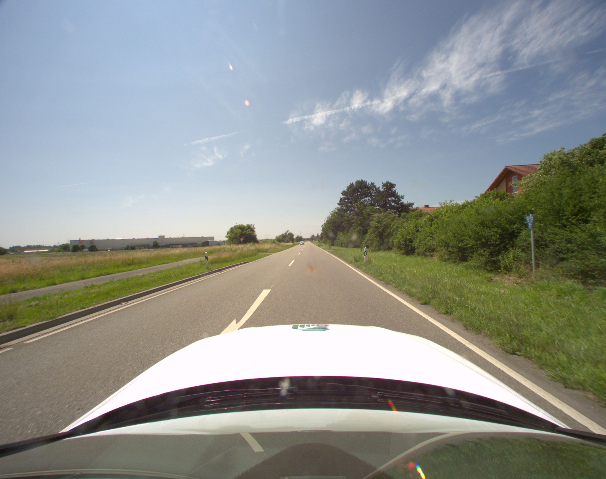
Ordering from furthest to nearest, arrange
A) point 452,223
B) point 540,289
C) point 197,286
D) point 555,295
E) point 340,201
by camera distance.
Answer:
point 340,201, point 452,223, point 197,286, point 540,289, point 555,295

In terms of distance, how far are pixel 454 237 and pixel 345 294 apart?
818 centimetres

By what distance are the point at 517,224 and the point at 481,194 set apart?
9241 millimetres

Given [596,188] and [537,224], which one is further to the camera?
[537,224]

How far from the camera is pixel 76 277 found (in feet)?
39.6

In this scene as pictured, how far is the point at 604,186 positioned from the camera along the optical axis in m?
6.18

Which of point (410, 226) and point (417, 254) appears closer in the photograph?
point (417, 254)

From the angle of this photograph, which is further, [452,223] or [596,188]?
[452,223]

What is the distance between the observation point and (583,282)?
5.92 metres

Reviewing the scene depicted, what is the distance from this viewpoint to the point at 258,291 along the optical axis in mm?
6837

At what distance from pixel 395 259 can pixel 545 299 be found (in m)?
11.1

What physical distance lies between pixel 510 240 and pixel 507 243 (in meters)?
0.15

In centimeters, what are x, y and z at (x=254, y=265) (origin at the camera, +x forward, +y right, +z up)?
(1548, -357, -184)

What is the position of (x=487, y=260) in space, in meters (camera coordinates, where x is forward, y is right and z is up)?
(9.18, 7.30, -0.89)

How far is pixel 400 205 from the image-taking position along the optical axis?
34.0 m

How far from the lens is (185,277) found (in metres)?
10.4

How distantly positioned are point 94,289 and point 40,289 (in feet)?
11.4

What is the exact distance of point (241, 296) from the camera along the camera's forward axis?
644 centimetres

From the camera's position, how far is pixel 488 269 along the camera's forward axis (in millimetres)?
8992

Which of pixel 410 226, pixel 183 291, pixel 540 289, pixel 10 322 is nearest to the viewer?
pixel 10 322

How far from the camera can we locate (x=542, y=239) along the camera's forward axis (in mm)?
7320

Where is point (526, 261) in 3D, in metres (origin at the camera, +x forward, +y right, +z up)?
(7.70, 7.45, -0.77)

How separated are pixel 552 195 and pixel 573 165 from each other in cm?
382
